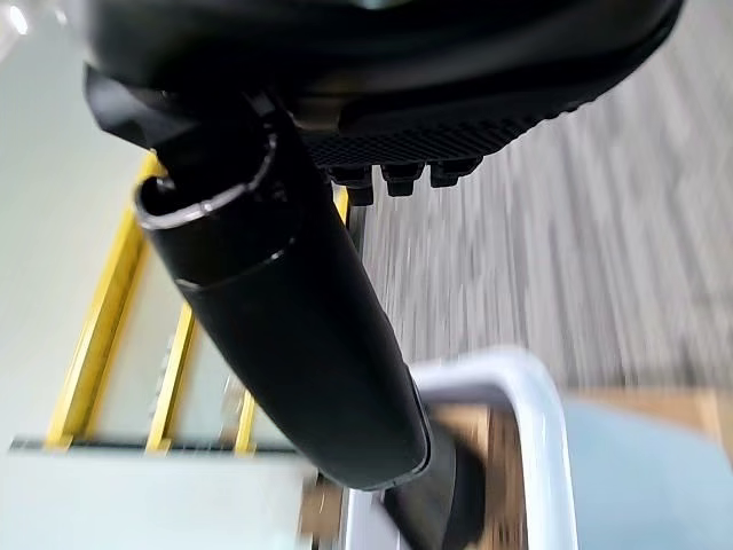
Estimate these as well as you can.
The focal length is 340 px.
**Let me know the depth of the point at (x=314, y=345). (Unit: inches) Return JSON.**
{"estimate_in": 2.4}

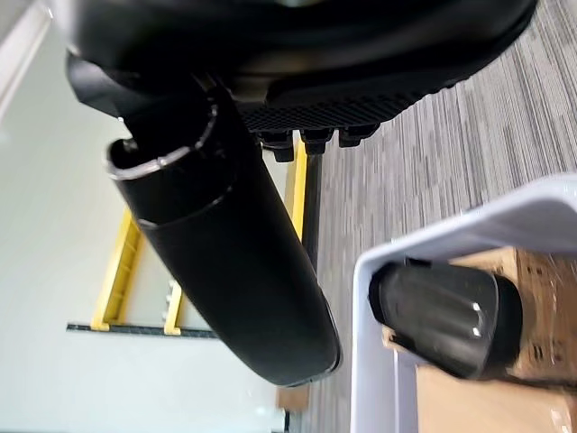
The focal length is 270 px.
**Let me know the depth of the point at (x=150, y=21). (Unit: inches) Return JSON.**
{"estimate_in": 1.7}

